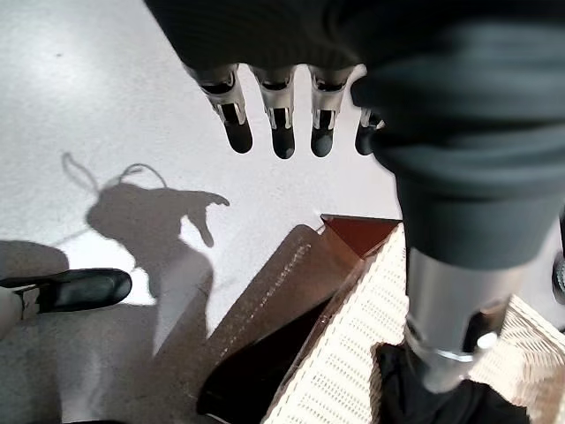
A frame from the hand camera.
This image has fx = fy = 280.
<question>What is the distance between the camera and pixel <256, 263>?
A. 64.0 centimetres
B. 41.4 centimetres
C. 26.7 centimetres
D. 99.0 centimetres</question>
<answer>A</answer>
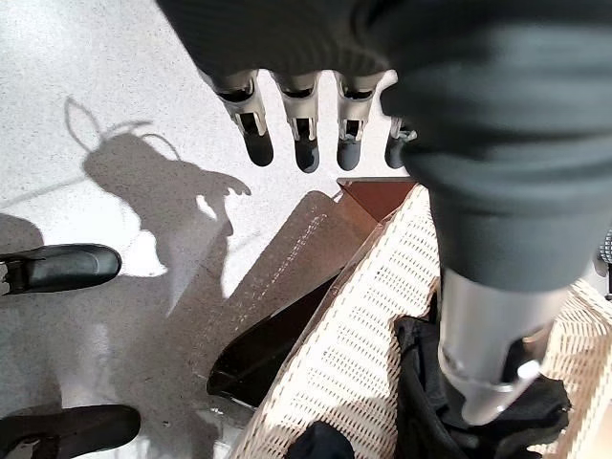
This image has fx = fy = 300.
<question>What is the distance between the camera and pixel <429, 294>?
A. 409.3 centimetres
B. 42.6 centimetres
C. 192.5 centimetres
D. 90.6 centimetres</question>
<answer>B</answer>
